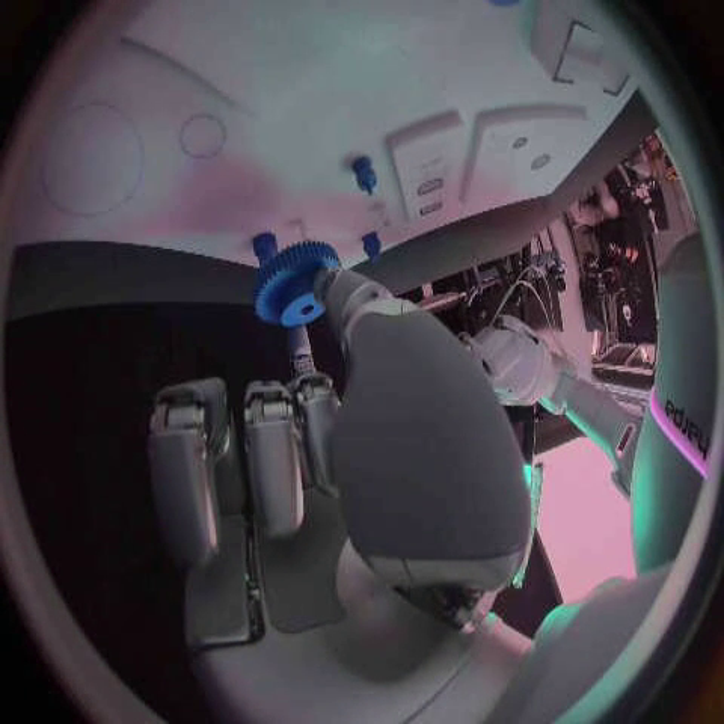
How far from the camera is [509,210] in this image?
0.223m

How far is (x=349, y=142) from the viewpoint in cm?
9.8

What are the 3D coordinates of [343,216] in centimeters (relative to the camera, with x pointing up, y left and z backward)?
(11.1, 1.3, -17.5)

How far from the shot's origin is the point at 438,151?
108 mm

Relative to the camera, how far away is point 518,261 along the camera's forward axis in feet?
1.844

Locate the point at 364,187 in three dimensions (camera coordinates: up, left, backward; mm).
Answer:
(97, -5, -121)

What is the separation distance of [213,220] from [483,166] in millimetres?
222

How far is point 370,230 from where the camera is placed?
0.700 ft

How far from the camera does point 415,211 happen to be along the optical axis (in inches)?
7.21

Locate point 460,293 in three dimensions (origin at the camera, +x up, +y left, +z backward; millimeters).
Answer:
(428, -804, -1419)

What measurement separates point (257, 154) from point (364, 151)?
6.8 cm

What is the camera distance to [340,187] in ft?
0.446

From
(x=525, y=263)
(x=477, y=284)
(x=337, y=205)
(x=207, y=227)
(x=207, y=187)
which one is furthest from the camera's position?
(x=477, y=284)

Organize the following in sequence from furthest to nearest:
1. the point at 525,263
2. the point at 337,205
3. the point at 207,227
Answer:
1. the point at 525,263
2. the point at 337,205
3. the point at 207,227

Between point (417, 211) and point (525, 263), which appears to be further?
point (525, 263)

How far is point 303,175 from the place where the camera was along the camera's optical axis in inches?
4.46

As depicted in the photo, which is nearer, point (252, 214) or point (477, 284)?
point (252, 214)

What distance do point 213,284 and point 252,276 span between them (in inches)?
2.05

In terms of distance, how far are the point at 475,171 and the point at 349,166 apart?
0.115 meters

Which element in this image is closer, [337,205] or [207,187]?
[207,187]

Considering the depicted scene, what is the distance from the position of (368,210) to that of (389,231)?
0.196ft

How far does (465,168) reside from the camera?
0.129m

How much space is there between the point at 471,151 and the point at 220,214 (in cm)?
19.2
